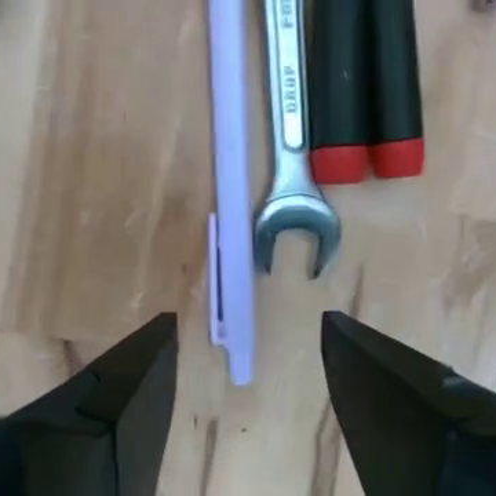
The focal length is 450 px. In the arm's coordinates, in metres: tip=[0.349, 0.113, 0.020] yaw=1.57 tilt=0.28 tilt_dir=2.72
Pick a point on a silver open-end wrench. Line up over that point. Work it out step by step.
Silver open-end wrench: at (287, 152)
Going straight down, the gripper lands at: (236, 306)
Gap right in the image ≈ 0.013 m
Gap up in the image ≈ 0.044 m
Image right, in the arm's axes = (cos(yaw), sin(yaw)) = (cos(1.57), sin(1.57)) = (0.001, 1.000)
Image up, in the arm's axes = (-sin(yaw), cos(yaw)) = (-1.000, 0.001)
Move = gap right * image right + gap up * image up = 0.013 * (0.001, 1.000) + 0.044 * (-1.000, 0.001) = (-0.044, 0.013) m
Goal = tip + move = (0.349, 0.113) + (-0.044, 0.013) = (0.305, 0.126) m
Length of the move = sqrt((-0.044)^2 + 0.013^2) = 0.046 m
Lined up to begin with (within 0.02 m)? 0.046 >= 0.02, so no
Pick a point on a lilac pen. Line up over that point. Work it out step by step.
Lilac pen: at (229, 207)
Going straight down, the gripper lands at: (236, 306)
Gap right in the image ≈ -0.003 m
Gap up in the image ≈ 0.028 m
Image right, in the arm's axes = (cos(yaw), sin(yaw)) = (cos(1.57), sin(1.57)) = (0.001, 1.000)
Image up, in the arm's axes = (-sin(yaw), cos(yaw)) = (-1.000, 0.001)
Move = gap right * image right + gap up * image up = -0.003 * (0.001, 1.000) + 0.028 * (-1.000, 0.001) = (-0.028, -0.003) m
Goal = tip + move = (0.349, 0.113) + (-0.028, -0.003) = (0.321, 0.110) m
Length of the move = sqrt((-0.028)^2 + (-0.003)^2) = 0.028 m
Lined up to begin with (within 0.02 m)? 0.028 >= 0.02, so no
